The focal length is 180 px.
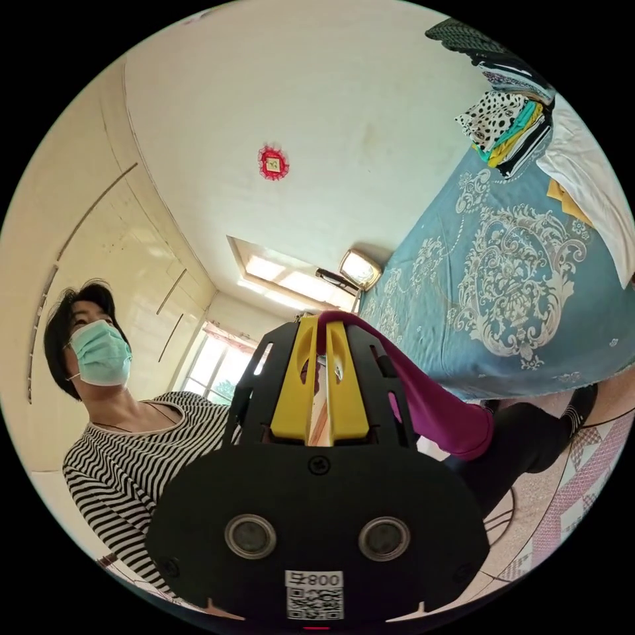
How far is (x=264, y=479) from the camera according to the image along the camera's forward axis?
0.040 m

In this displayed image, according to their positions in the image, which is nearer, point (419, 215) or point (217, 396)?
point (419, 215)

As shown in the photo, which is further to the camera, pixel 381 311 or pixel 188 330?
pixel 188 330

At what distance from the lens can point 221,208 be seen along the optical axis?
5.152 feet

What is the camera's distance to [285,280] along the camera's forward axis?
270.1 cm

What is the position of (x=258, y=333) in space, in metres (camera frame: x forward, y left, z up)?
(3.759, 1.280, -0.236)

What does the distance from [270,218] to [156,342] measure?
3.047m

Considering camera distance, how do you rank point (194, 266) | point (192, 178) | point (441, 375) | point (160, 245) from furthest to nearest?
point (194, 266) → point (160, 245) → point (192, 178) → point (441, 375)

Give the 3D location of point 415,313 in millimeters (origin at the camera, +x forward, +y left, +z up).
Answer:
(746, -415, 37)

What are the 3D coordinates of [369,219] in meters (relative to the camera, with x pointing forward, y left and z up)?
(1.211, -0.363, 0.749)

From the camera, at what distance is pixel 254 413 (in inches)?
2.46

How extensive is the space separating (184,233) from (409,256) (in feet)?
10.092

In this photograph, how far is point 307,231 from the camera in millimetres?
1561

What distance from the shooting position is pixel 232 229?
186.4 cm

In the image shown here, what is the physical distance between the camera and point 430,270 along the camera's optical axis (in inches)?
28.30

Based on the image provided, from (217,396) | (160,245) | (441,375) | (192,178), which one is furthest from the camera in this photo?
(217,396)

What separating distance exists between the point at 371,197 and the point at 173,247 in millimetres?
2877

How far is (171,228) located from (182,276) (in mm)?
939

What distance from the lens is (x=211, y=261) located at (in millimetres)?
2802

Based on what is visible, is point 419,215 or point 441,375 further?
point 419,215

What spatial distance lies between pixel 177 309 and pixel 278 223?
2.733 metres

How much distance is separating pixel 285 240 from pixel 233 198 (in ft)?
2.225

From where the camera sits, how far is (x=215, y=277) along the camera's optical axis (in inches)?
132.79
